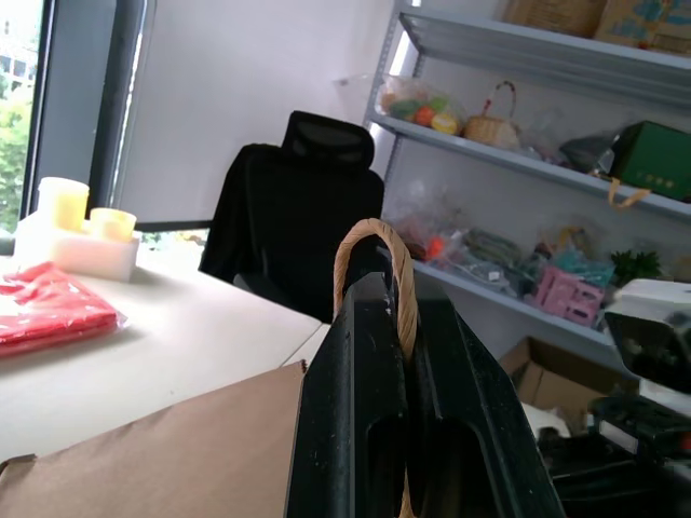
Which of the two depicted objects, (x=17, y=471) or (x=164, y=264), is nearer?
(x=17, y=471)

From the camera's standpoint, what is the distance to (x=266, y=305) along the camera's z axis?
713mm

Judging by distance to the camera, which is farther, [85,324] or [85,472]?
[85,324]

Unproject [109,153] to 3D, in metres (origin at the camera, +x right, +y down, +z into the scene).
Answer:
(-0.511, -0.228, 0.917)

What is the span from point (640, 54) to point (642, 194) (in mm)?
409

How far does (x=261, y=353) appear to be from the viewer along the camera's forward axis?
0.55 metres

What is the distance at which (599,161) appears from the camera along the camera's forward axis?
135.0 cm

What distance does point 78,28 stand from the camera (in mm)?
873

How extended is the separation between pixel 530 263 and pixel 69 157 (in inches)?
57.29

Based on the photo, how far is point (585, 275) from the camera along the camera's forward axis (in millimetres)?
1422

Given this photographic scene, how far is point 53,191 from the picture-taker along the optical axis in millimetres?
579

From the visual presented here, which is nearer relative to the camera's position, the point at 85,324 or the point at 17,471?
the point at 17,471

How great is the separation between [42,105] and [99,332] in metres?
0.71

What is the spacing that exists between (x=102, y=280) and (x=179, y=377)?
0.26m

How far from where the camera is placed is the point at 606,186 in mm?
1306

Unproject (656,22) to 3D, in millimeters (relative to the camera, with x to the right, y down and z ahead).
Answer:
(934, -711, 1270)

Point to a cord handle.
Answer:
[371,232]

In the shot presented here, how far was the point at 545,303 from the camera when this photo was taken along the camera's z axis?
143.8 cm
